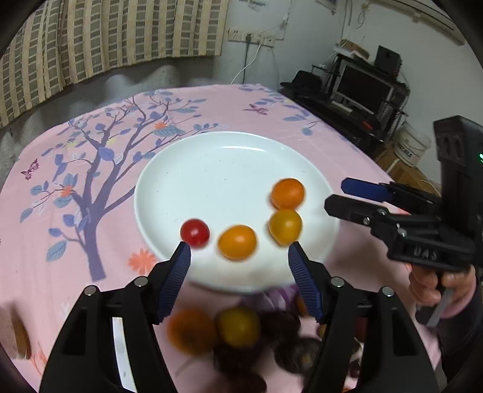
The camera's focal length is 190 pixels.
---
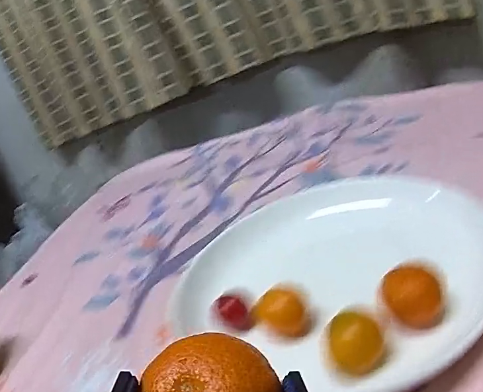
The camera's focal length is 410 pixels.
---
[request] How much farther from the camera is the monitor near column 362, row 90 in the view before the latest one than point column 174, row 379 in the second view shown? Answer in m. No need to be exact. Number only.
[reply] 0.87
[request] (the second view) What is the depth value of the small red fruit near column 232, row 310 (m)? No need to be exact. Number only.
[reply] 0.28
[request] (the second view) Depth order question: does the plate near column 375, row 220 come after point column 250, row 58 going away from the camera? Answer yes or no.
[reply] No.
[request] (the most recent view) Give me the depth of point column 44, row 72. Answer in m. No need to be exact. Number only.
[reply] 1.26
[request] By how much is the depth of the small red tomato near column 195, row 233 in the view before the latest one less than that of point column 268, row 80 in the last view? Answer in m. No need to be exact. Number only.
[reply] 0.98
